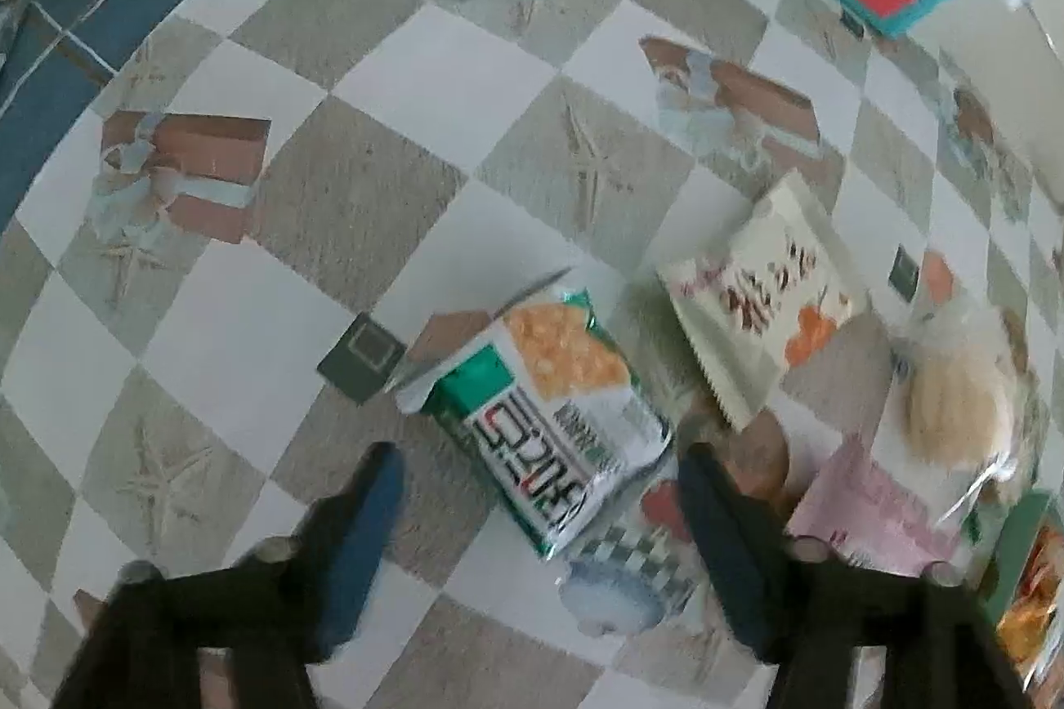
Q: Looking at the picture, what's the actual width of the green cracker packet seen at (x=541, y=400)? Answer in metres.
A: 0.057
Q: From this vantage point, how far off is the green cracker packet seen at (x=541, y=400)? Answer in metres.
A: 0.133
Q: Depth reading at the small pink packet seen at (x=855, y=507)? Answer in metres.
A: 0.142
